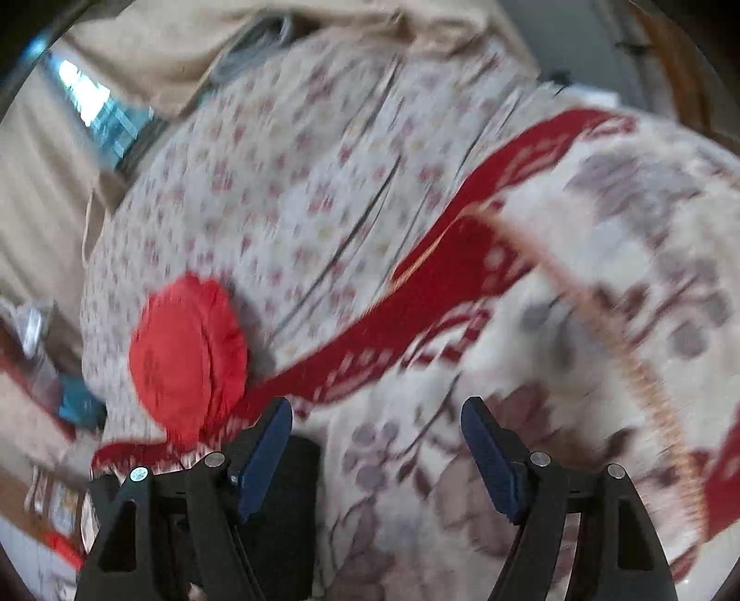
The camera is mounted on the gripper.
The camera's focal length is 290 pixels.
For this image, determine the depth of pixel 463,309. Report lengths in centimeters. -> about 31.3 cm
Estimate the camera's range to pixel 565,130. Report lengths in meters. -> about 0.257 m
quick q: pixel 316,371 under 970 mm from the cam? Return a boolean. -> true
